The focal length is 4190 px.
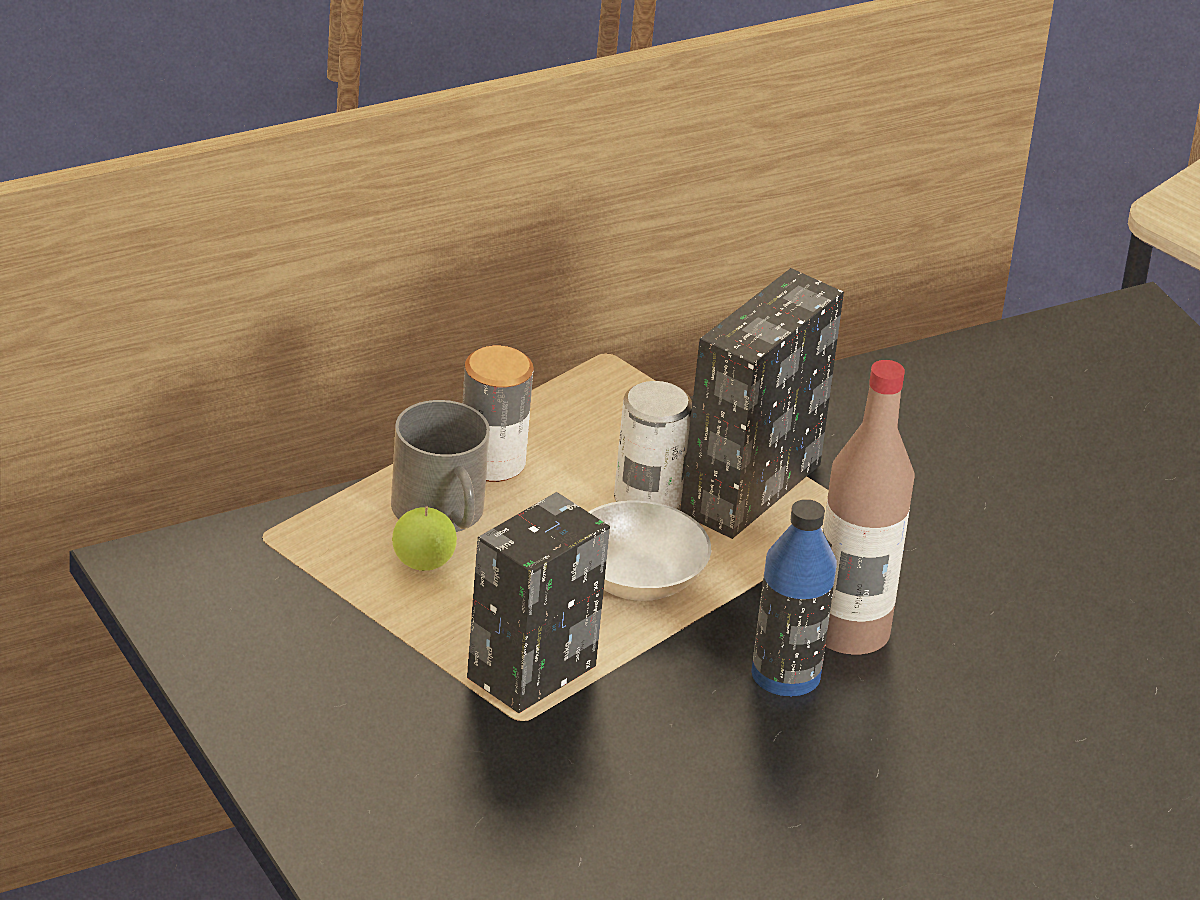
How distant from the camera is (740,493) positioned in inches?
157.93

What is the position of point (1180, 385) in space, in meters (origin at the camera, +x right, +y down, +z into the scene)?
(0.596, -0.066, 4.307)

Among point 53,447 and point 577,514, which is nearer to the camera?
point 577,514

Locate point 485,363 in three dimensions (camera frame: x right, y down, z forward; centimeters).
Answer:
(-11.0, -8.3, 403.2)

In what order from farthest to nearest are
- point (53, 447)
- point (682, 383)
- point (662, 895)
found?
point (682, 383)
point (53, 447)
point (662, 895)

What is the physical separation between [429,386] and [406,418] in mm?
408

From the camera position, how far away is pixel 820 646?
3841 mm

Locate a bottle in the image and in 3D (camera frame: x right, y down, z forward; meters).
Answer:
(869,519), at (0.246, 0.063, 3.821)

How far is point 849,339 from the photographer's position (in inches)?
184.35

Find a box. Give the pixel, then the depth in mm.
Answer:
[537, 601], 3741 mm

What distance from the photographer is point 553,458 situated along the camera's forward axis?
13.525 ft

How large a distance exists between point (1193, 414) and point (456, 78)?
193.6 centimetres

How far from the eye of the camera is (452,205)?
4291mm

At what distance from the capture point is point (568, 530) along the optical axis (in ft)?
12.34

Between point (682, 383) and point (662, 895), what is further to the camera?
point (682, 383)

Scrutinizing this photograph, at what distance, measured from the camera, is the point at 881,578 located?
12.688 feet

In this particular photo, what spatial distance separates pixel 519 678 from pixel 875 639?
1.164 ft

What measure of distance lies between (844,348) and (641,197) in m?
0.39

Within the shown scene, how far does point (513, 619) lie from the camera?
3.76 m
